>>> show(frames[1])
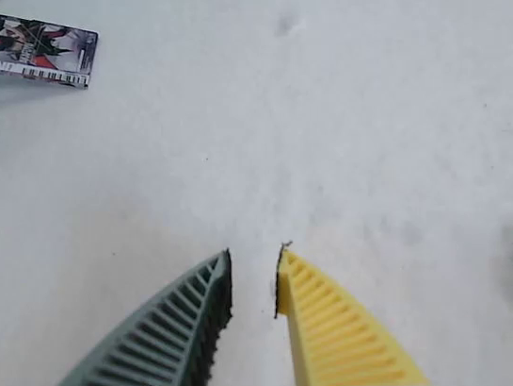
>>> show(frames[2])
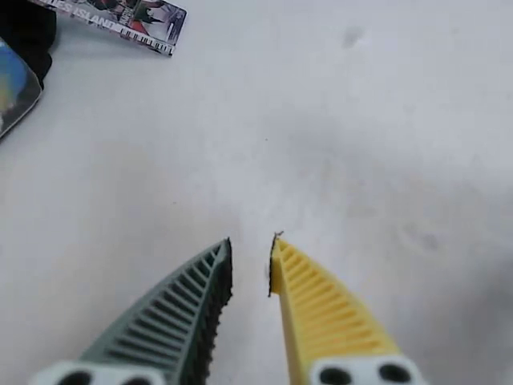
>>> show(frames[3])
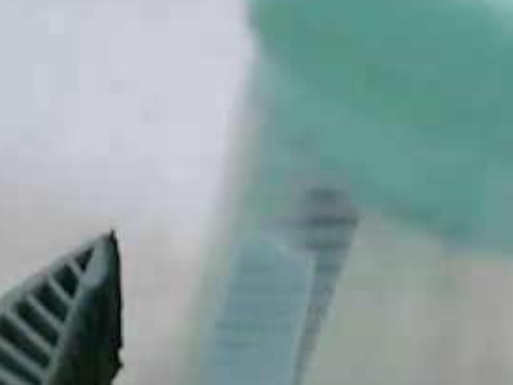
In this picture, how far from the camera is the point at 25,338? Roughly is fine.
11cm.
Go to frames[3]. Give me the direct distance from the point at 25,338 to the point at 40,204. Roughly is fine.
About 18cm.
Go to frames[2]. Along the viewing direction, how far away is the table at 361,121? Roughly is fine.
Somewhere near 23cm.
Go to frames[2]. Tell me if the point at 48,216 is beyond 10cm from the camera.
Yep.
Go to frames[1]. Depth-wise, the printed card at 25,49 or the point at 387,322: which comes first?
That's the point at 387,322.
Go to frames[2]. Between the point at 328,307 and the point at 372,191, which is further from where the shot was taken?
Farther: the point at 372,191
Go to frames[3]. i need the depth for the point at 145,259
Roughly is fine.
28cm or so.
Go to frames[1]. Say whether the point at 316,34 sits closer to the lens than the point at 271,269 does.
Nope.
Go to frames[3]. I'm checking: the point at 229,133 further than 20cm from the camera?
Yep.
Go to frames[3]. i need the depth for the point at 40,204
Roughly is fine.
29cm or so.
